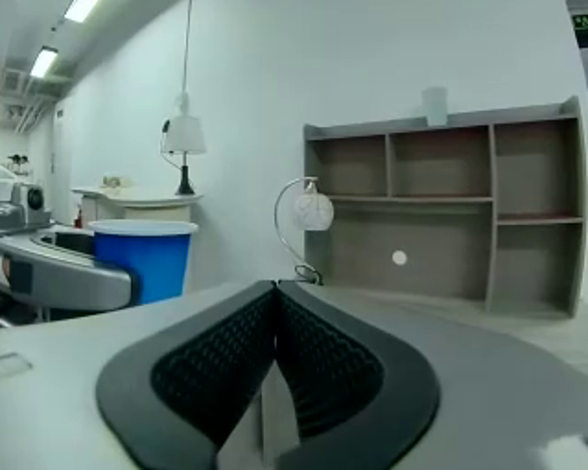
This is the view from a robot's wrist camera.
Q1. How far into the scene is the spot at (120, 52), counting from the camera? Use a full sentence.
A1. The depth at the spot at (120, 52) is 203 centimeters.

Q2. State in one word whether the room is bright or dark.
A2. Bright

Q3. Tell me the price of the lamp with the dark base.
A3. Can't tell from the photo.

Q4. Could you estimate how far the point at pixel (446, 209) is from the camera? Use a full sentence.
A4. The z-distance from the camera to the point at pixel (446, 209) is 87 centimeters.

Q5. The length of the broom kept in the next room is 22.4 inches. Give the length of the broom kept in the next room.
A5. The broom in the next room is 22.4 inches long.

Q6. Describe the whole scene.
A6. A gripper with dark, textured fingers points over a pale surface toward a grey shelving unit with mostly empty compartments. A curved stand with a round white shade is near the shelves, and a blue bin with a pale rim is on the left. Behind the bin, a lamp with a white shade and dark base stands against a pale wall.

